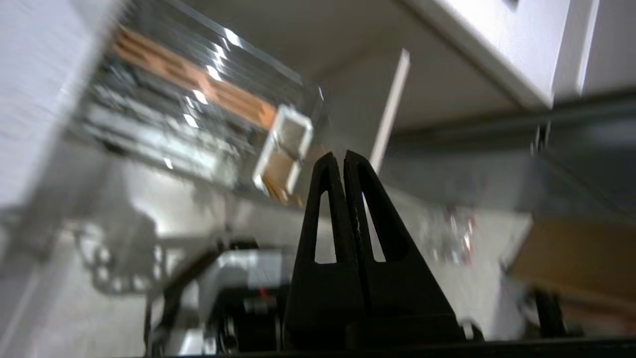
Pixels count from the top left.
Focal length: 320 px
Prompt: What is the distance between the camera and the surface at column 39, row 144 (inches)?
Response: Estimated at 9.5 inches.

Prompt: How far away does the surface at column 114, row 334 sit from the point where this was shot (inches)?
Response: Roughly 38.8 inches from the viewpoint.

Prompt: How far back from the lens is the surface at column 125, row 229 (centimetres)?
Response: Close to 99.9 centimetres.

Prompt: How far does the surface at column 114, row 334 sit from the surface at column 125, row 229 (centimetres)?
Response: roughly 32.1 centimetres

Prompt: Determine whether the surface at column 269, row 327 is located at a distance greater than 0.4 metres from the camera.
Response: yes

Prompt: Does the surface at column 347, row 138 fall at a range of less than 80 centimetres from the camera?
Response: yes

